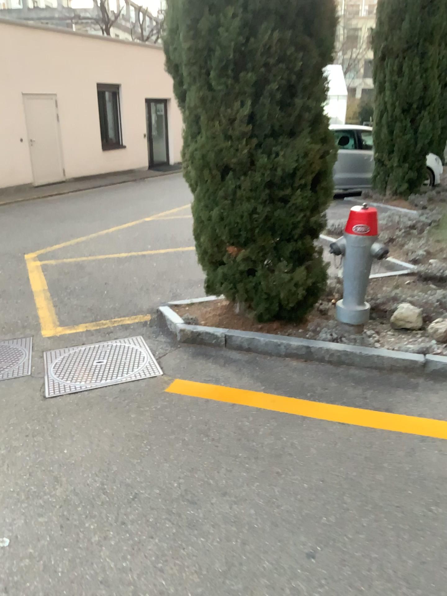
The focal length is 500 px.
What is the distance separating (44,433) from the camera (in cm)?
248

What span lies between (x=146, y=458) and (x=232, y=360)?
1008 mm

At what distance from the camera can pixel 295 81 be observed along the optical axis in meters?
2.91

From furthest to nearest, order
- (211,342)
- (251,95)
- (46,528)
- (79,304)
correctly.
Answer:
(79,304), (211,342), (251,95), (46,528)

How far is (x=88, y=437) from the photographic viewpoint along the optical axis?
95.7 inches

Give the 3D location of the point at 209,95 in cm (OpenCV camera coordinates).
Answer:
(-8, -115, 292)

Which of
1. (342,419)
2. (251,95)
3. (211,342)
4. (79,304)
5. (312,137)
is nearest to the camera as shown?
(342,419)

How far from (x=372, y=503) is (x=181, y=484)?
30.5 inches

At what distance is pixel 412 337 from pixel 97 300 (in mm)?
2657

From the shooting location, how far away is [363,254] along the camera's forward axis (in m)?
3.20

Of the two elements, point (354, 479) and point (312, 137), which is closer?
point (354, 479)

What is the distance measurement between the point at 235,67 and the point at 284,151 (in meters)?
0.55

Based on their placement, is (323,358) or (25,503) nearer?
(25,503)

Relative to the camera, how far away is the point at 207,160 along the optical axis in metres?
3.10

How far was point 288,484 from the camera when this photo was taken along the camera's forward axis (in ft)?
6.78

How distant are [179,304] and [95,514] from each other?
2.18m

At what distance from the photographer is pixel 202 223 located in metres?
3.40

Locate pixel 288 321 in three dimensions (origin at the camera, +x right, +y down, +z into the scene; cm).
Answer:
(47, 21, 354)

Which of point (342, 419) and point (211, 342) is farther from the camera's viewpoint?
point (211, 342)

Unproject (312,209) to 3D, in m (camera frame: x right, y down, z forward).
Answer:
(0.58, -0.53, 3.22)

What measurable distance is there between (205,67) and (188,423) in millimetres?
1996

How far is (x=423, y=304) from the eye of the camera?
3602 millimetres

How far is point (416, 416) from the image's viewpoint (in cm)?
246
